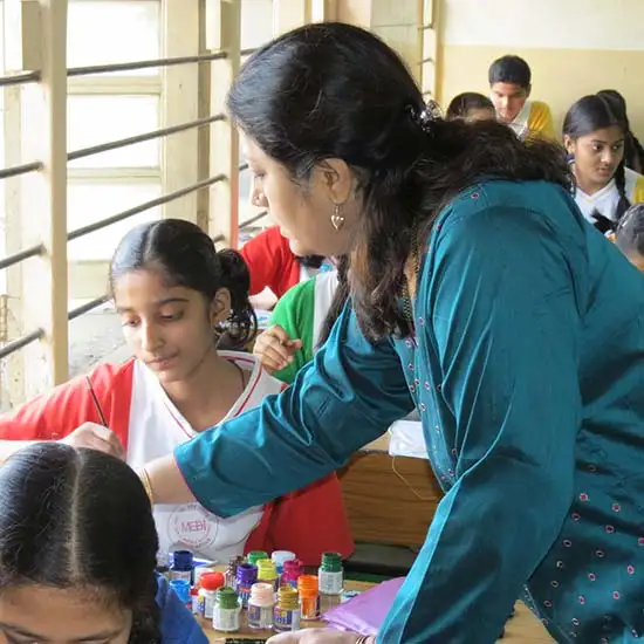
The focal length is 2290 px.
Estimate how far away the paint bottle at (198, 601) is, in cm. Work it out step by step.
Edges: (196, 586), (197, 615)
Actual span ≈ 3.7 cm
Apparent span = √((197 - 196)² + (615 - 586)²) = 29 px
Distance = focal length × actual span / apparent span = 2290 × 3.7 / 29 = 292.2 cm
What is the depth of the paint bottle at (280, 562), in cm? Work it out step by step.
Edges: (270, 558), (296, 558)
Actual span ≈ 3.3 cm
Apparent span = 296 - 270 = 26 px
Distance = focal length × actual span / apparent span = 2290 × 3.3 / 26 = 290.7 cm
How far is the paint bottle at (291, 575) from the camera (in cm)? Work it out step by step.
Edges: (295, 558), (295, 588)
Actual span ≈ 3.9 cm
Apparent span = 588 - 558 = 30 px
Distance = focal length × actual span / apparent span = 2290 × 3.9 / 30 = 297.7 cm
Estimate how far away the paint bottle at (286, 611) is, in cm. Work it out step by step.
Edges: (288, 585), (286, 631)
Actual span ≈ 5.8 cm
Apparent span = √((288 - 286)² + (631 - 585)²) = 46 px
Distance = focal length × actual span / apparent span = 2290 × 5.8 / 46 = 288.7 cm
